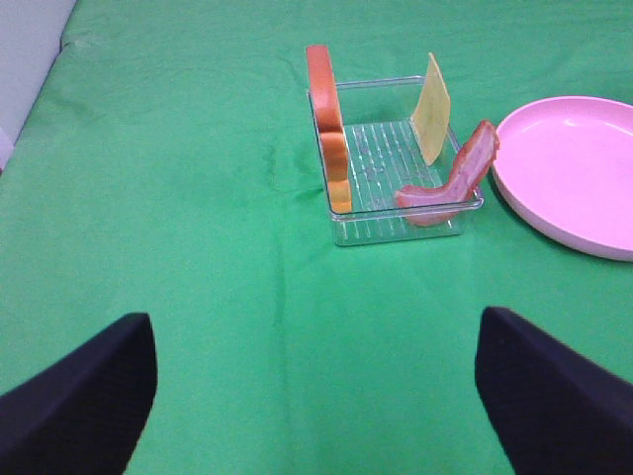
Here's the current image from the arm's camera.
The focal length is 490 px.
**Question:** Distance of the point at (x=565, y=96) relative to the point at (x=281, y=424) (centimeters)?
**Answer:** Approximately 49.3 cm.

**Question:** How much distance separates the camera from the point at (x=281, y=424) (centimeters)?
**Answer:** Approximately 34.5 cm.

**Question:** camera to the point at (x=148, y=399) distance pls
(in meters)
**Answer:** Approximately 0.115 m.

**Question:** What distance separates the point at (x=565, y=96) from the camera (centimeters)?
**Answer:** Approximately 58.5 cm.

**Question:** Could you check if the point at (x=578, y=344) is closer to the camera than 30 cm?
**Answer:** No.

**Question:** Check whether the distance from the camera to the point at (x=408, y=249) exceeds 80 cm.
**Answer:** No.

